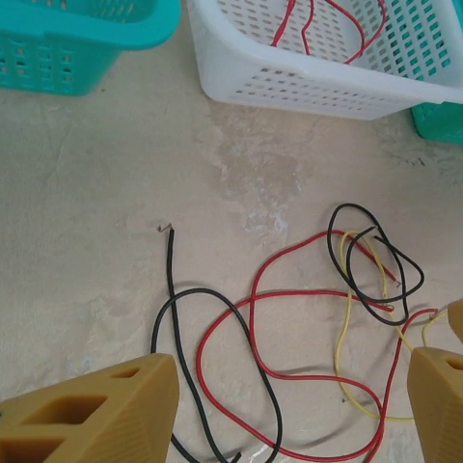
Robot, how far are your fingertips from the white basket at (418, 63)? (in meters) Roughly is fine. Tell me briefly. roughly 0.37 m
